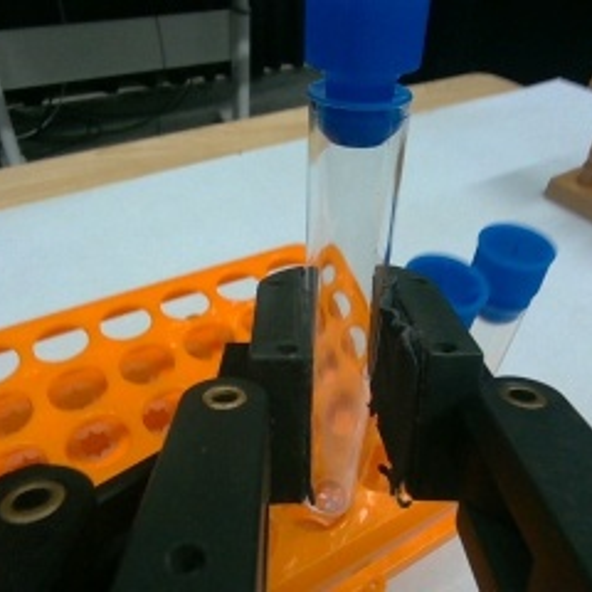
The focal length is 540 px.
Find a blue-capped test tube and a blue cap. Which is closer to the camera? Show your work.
Blue-capped test tube: at (351, 104), depth: about 6.2 cm
Blue cap: at (514, 255), depth: about 11.4 cm
Depths: 6.2 < 11.4
Closer to the camera: blue-capped test tube
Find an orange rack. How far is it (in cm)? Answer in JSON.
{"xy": [57, 388], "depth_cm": 17.0}
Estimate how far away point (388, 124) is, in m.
0.062
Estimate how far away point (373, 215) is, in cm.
6.9
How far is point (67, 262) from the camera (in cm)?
29.2
